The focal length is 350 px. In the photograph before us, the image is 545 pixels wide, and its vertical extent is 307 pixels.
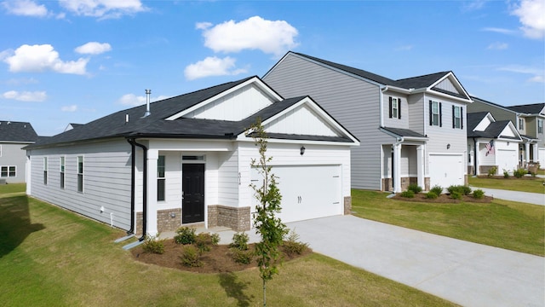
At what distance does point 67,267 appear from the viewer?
31.3 ft

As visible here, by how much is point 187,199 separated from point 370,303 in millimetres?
7361

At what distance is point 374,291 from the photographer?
24.7 ft

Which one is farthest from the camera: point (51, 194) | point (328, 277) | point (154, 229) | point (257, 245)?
point (51, 194)

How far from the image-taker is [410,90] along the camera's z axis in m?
23.1

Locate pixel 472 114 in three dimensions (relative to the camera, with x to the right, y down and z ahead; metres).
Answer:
(21.47, -4.17, 37.59)

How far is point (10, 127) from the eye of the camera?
41969 mm

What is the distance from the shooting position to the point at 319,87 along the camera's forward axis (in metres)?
24.6

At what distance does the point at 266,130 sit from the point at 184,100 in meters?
4.68

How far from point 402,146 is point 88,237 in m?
19.1

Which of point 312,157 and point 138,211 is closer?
point 138,211

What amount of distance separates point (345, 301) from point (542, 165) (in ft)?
172

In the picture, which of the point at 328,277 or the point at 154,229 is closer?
the point at 328,277

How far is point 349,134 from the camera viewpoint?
51.8 ft

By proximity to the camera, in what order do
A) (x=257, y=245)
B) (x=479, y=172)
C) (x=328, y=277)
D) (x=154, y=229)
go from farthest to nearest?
(x=479, y=172) → (x=154, y=229) → (x=328, y=277) → (x=257, y=245)

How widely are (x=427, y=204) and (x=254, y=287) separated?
14.3 metres

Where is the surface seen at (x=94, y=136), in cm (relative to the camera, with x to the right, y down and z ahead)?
(-729, -71, 1428)

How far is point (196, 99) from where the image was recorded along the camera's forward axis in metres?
14.4

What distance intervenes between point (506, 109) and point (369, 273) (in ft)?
142

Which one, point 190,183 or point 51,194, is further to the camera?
point 51,194

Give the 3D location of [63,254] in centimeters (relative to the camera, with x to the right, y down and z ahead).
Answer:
(-634, 306, 1060)

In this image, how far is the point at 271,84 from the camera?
2792 cm

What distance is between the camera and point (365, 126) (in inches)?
878
